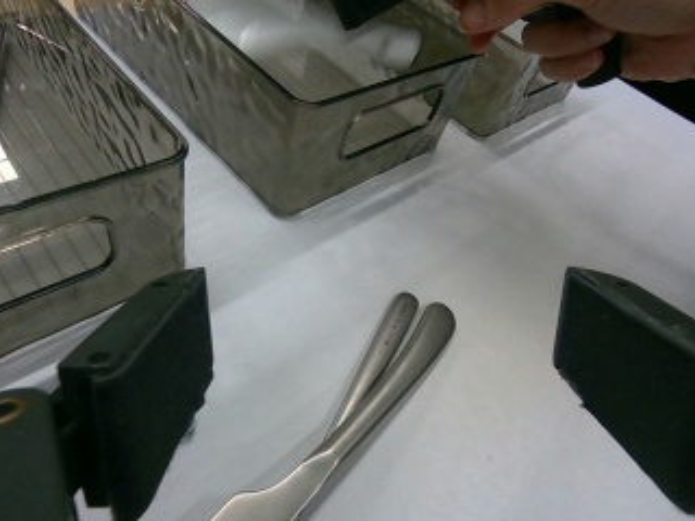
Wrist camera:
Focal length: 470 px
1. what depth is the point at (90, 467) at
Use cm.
6.6
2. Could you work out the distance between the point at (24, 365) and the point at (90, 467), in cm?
15.1
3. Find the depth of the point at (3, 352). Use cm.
18.1
